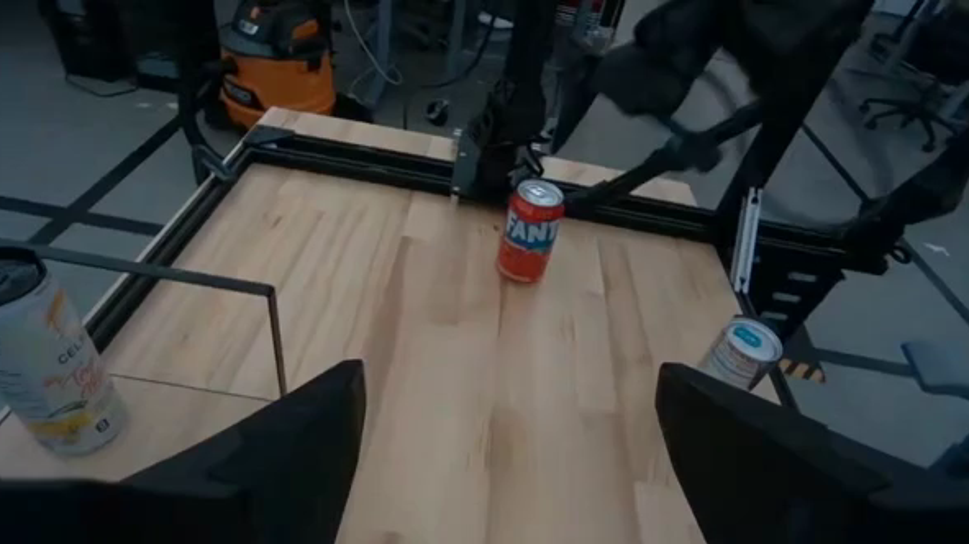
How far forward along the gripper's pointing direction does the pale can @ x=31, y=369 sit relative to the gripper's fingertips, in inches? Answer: 7.5
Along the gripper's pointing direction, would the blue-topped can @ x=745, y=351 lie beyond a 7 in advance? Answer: yep
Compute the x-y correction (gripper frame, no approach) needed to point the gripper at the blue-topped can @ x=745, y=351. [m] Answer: right by 0.224 / down by 0.146
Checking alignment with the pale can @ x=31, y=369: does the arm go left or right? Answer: left
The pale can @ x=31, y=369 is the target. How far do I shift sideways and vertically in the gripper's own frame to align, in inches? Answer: left by 11.2 / down by 3.7
